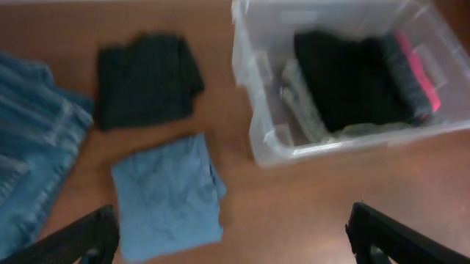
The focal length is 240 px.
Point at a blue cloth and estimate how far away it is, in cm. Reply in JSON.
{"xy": [165, 194], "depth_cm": 33.4}
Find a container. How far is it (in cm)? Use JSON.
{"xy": [252, 81], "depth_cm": 32.5}
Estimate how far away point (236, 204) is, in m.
0.386
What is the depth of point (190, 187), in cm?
34.8
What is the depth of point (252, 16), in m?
0.408
